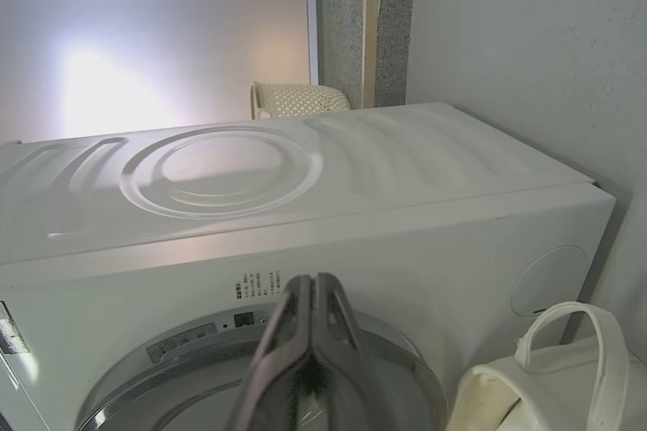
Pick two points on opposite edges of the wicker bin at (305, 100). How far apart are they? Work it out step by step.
Actual size ≈ 24.1 cm
Endpoints: (250, 100), (348, 100)
Size in the image = 348 − 250 = 98 px
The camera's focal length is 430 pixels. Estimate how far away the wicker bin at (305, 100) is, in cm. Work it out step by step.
Depth = focal length × actual size / size in the image = 430 × 24.1 / 98 = 105.7 cm
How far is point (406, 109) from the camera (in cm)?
82.8
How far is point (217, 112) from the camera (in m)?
1.276
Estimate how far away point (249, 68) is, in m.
1.242
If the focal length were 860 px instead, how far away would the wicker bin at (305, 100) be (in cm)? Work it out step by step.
Depth = focal length × actual size / size in the image = 860 × 24.1 / 98 = 211.5 cm
